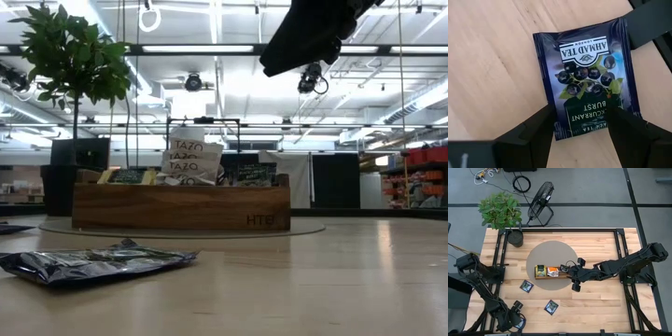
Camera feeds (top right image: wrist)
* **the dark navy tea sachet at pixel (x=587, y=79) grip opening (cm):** 6.3
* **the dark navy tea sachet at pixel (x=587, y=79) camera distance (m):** 0.104
